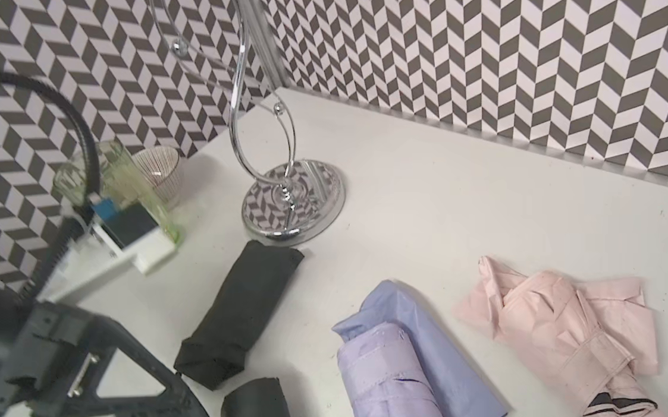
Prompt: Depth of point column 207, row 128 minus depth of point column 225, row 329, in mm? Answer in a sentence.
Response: Point column 207, row 128 is farther by 398 millimeters.

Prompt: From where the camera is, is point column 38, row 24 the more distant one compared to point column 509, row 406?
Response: yes

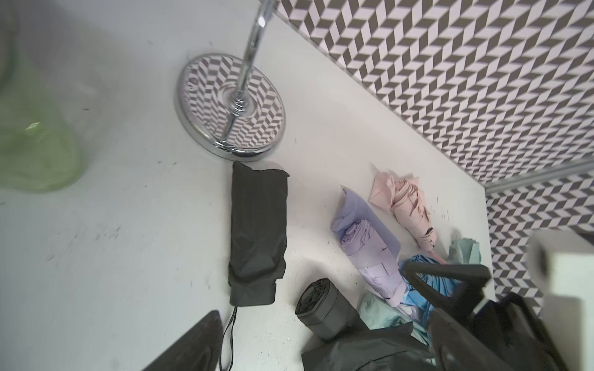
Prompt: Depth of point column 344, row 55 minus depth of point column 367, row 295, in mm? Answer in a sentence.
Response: Point column 344, row 55 is farther by 96 millimeters.

